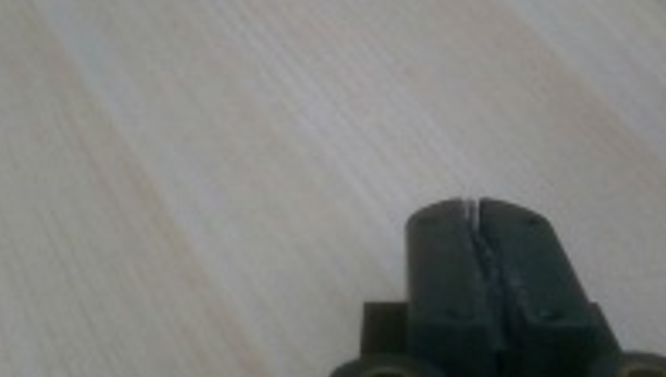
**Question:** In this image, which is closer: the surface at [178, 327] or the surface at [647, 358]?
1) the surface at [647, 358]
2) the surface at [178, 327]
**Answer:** 1

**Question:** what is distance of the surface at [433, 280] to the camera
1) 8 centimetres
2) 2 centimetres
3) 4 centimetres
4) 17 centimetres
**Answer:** 1

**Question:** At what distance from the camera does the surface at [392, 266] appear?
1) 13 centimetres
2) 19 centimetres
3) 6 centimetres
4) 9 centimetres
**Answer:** 1

